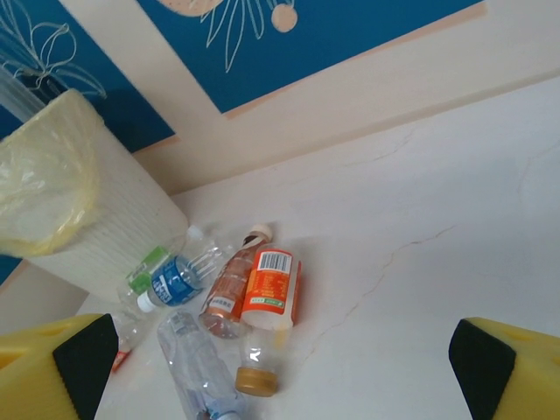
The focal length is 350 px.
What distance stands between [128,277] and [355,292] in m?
0.366

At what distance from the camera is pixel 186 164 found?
0.745m

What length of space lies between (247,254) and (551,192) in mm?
337

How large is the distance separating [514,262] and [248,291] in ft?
0.851

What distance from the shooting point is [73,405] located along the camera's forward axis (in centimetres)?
7.7

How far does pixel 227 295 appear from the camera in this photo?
395 mm

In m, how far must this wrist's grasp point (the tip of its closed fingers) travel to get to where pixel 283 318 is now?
0.280

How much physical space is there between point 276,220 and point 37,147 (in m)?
0.336

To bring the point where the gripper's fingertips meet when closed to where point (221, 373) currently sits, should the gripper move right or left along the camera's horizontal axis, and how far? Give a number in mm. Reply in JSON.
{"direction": "left", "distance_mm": 62}

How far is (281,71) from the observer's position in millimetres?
524

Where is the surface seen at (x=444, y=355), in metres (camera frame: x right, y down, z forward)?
(0.141, 0.123, 0.289)

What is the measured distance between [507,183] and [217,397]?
0.374 m

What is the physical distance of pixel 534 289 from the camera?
11.26 inches

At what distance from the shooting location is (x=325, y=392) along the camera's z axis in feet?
1.052

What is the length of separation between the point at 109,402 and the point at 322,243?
1.182 ft

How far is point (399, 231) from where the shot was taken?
39.9 cm

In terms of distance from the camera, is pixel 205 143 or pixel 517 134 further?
pixel 205 143

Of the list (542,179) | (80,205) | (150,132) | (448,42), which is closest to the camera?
(542,179)

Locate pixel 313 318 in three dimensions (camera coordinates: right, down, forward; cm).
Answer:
(3.9, 12.1, 38.2)

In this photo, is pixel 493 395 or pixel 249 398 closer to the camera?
pixel 493 395

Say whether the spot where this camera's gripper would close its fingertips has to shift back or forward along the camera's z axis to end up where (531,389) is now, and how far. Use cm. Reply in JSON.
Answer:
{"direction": "back", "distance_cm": 2.8}

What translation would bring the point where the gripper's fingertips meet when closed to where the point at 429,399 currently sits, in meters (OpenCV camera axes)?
(0.120, 0.118, 0.179)

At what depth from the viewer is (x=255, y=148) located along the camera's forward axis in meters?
0.656

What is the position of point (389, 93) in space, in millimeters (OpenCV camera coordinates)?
(164, -172, 505)

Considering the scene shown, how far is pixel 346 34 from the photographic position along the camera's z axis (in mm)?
459

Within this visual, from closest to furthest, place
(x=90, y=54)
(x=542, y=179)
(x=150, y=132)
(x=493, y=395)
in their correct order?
1. (x=493, y=395)
2. (x=542, y=179)
3. (x=90, y=54)
4. (x=150, y=132)

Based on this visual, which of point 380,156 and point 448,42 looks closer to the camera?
point 448,42
